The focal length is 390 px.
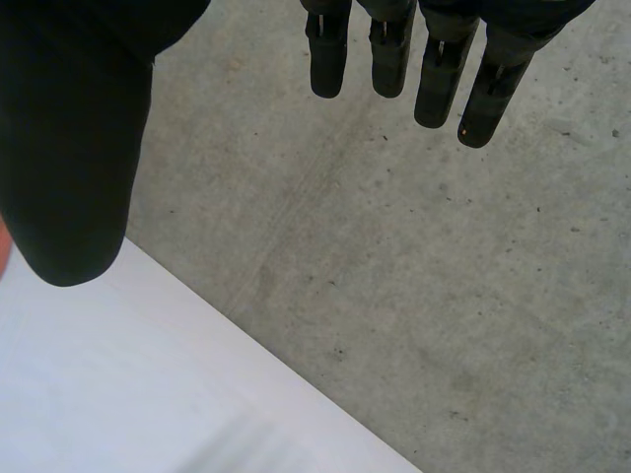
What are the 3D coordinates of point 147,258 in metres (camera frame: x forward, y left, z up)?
(0.754, 0.321, -0.049)

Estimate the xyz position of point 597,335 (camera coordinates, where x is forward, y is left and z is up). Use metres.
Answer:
(0.561, -0.417, -0.149)

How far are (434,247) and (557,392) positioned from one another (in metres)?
0.28

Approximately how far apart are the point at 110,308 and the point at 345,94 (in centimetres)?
50.7

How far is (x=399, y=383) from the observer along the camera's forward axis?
2.080 feet

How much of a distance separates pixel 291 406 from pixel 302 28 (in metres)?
0.65

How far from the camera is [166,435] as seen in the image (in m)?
0.38

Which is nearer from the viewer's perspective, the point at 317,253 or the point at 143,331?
the point at 143,331

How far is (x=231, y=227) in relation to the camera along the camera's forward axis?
0.73 m

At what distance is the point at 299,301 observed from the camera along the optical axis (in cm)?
68.9

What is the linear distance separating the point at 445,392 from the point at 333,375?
182 millimetres

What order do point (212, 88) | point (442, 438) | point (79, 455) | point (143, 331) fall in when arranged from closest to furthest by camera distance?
point (79, 455), point (143, 331), point (442, 438), point (212, 88)

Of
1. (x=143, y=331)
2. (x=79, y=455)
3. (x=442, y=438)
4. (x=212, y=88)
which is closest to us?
(x=79, y=455)

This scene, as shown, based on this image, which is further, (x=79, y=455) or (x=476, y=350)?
(x=476, y=350)

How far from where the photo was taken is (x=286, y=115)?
71.3 centimetres

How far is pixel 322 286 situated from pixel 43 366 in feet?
1.36

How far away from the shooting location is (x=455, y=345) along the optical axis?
614 millimetres

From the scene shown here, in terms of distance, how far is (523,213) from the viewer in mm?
597

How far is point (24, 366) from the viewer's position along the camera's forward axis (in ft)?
1.17

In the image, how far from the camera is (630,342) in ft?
1.80

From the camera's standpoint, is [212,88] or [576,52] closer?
[576,52]

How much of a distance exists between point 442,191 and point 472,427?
374 mm

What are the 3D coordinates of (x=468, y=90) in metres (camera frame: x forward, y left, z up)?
(0.627, -0.254, 0.233)
